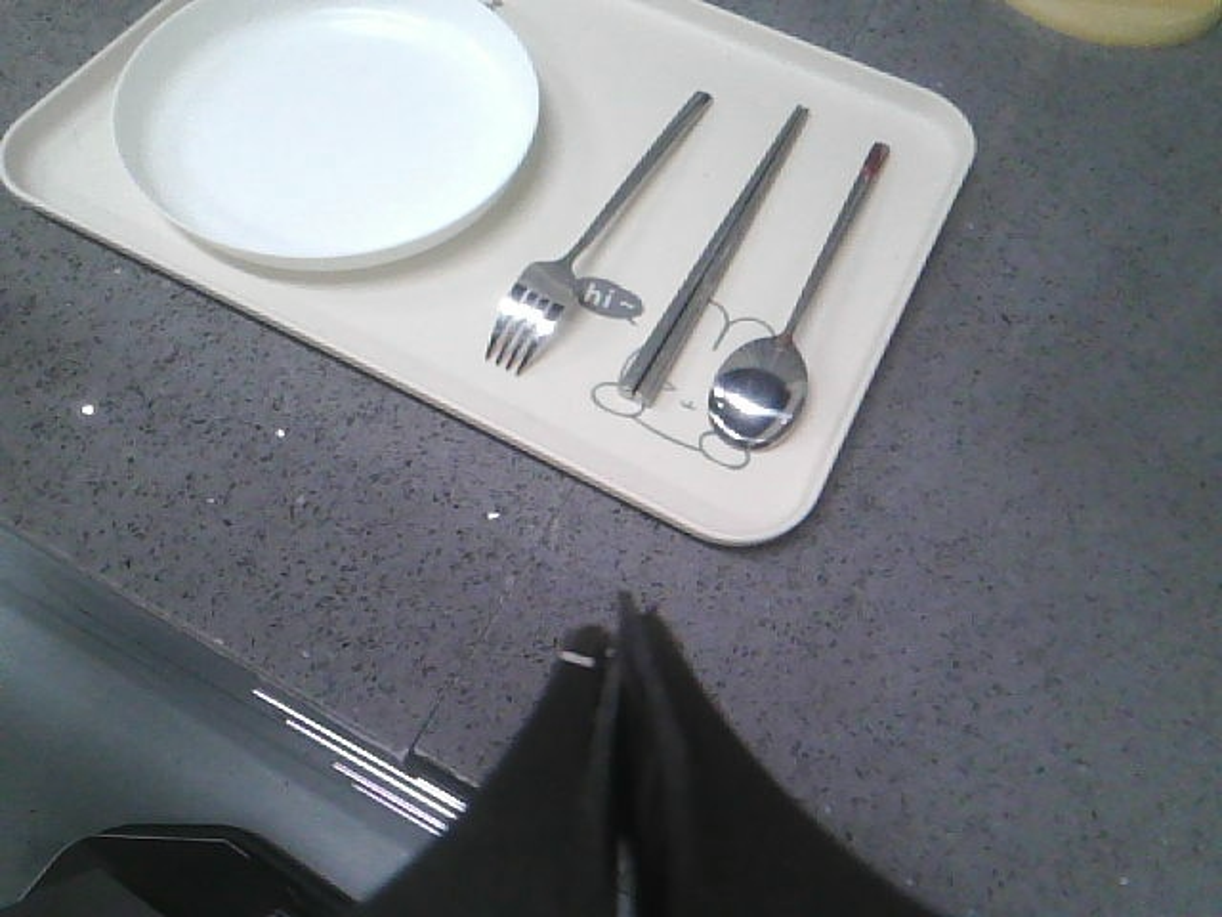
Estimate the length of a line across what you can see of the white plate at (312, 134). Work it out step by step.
True size ≈ 17.9 cm
Opposite edges: (115, 134), (533, 134)
Size in pixels = 533 − 115 = 418 px
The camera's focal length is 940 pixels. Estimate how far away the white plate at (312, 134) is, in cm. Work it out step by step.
Depth = focal length × true size ÷ size in pixels = 940 × 17.9 ÷ 418 = 40.3 cm
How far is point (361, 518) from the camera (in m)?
0.343
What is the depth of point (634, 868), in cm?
9.7
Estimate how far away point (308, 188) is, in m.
0.411
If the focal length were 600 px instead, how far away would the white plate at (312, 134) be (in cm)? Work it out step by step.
Depth = focal length × true size ÷ size in pixels = 600 × 17.9 ÷ 418 = 25.7 cm
